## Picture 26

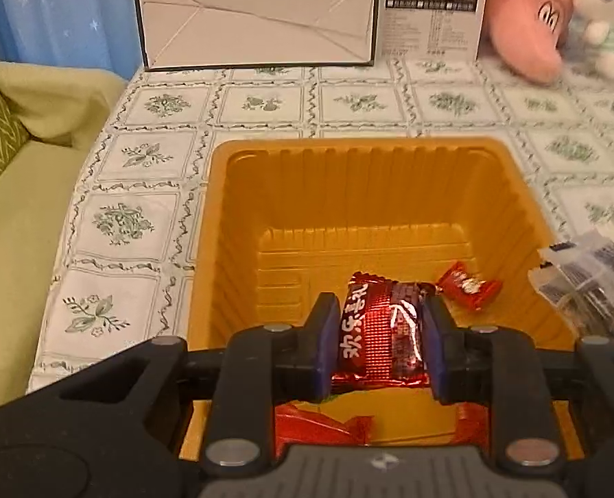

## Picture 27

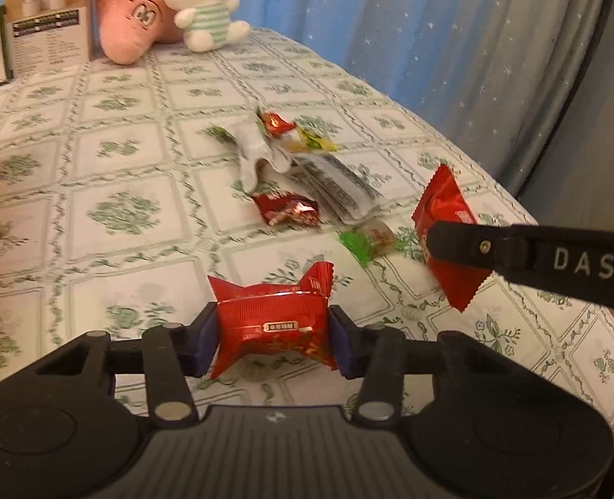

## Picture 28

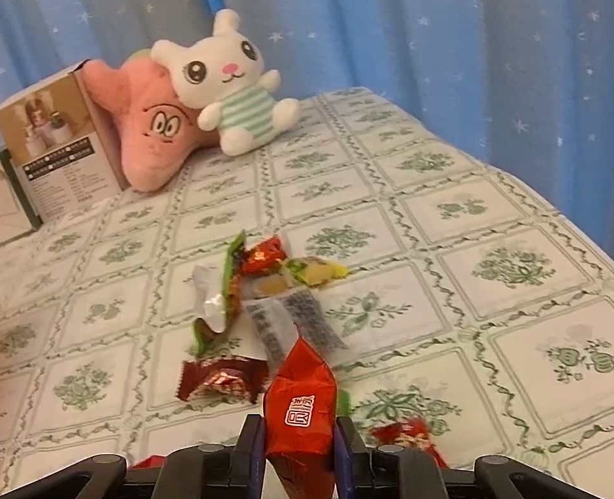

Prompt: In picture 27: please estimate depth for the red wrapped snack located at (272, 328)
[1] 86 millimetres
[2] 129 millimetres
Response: [2] 129 millimetres

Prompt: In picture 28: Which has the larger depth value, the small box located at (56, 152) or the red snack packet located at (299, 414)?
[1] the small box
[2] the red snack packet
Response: [1] the small box

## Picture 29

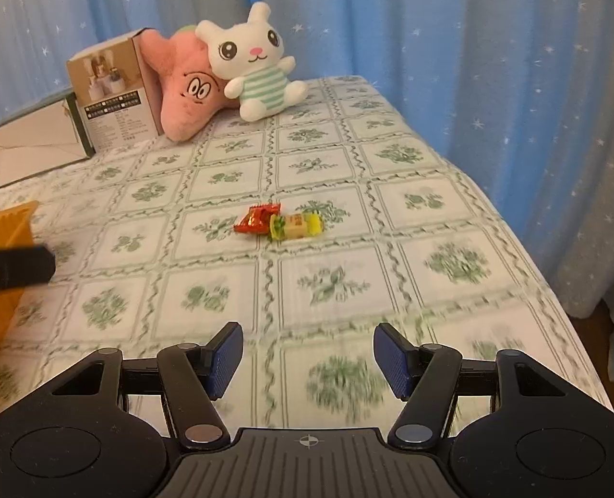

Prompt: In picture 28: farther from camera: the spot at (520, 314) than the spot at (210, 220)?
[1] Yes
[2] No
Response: [2] No

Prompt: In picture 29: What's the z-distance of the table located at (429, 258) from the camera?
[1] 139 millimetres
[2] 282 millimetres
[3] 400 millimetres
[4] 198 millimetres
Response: [2] 282 millimetres

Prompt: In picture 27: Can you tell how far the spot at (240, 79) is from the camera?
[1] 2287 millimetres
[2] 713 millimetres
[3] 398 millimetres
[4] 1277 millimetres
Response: [3] 398 millimetres

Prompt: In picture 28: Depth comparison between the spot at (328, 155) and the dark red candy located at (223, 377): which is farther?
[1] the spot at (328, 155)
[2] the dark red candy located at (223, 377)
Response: [1] the spot at (328, 155)

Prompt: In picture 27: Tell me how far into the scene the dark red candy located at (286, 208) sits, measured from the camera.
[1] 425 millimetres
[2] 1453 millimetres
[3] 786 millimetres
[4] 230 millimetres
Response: [4] 230 millimetres

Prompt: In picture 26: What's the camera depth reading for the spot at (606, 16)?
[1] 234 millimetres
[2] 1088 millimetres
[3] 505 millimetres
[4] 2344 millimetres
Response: [3] 505 millimetres

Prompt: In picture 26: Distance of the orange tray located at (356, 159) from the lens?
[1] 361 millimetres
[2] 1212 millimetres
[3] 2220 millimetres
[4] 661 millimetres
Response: [1] 361 millimetres

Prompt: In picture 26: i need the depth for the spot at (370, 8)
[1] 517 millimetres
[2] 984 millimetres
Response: [1] 517 millimetres

